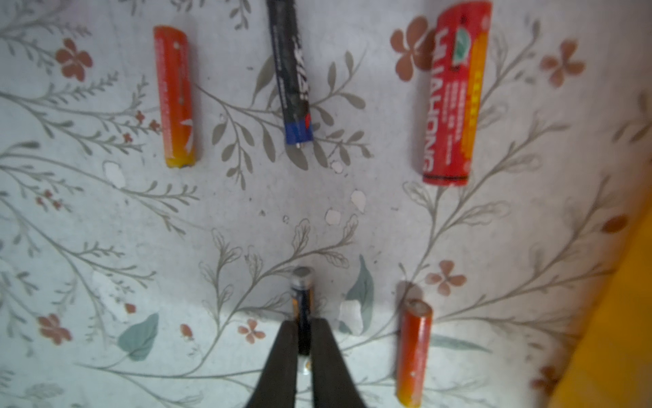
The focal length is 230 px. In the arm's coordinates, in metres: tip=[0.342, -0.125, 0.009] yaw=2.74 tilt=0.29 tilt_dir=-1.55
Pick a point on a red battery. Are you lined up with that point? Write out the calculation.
Red battery: pixel (465, 21)
Where the gripper would land: (310, 330)
Offset right in the picture ≈ 0.044 m
Offset up in the picture ≈ 0.101 m
Picture right, in the arm's axes = (cos(yaw), sin(yaw)) = (cos(2.74), sin(2.74)) = (-0.920, 0.391)
Picture up, in the arm's axes = (-sin(yaw), cos(yaw)) = (-0.391, -0.920)
Move = offset right × picture right + offset up × picture up = 0.044 × (-0.920, 0.391) + 0.101 × (-0.391, -0.920) = (-0.080, -0.076) m
Goal = tip + move = (0.342, -0.125) + (-0.080, -0.076) = (0.262, -0.201) m
Length of the move = √((-0.080)² + (-0.076)²) = 0.110 m
Lined up (within 0.02 m)? 0.110 ≥ 0.02, so no
